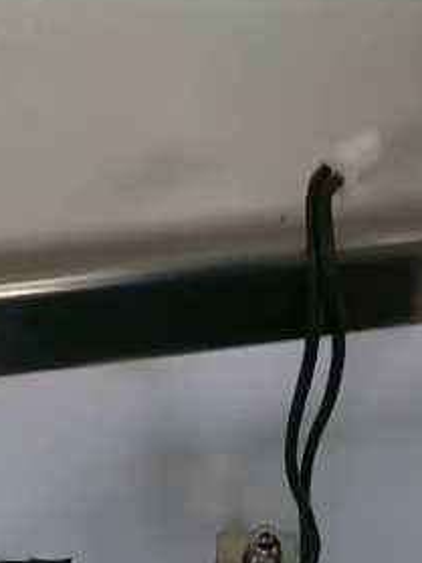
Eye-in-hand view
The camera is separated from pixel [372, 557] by 6.0 in.
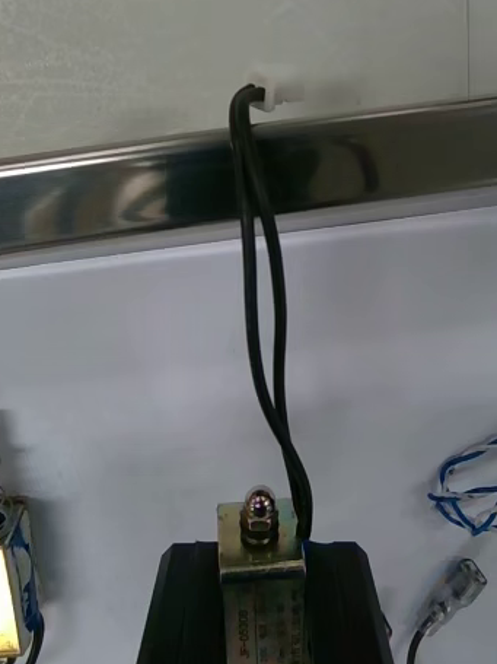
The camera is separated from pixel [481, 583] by 5.6 in.
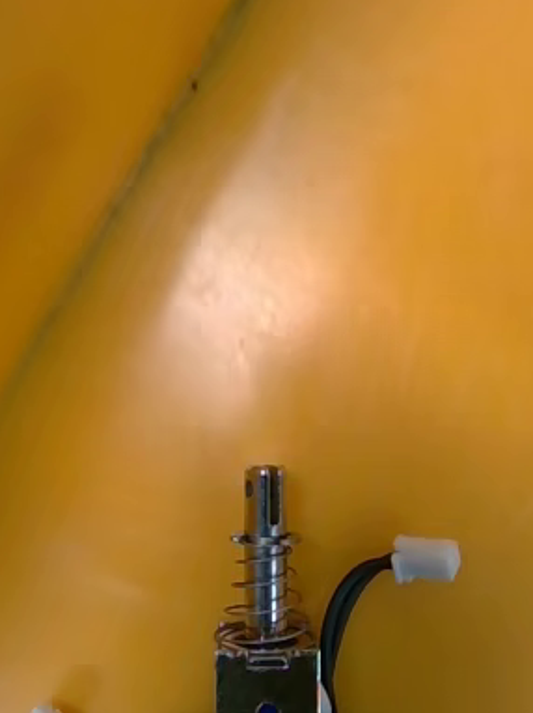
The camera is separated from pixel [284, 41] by 4.4 in.
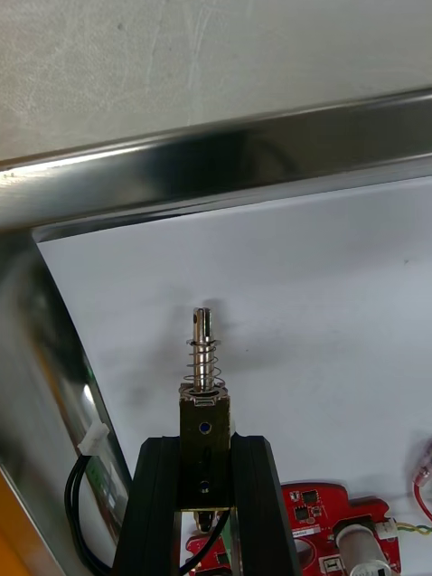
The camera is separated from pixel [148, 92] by 3.3 in.
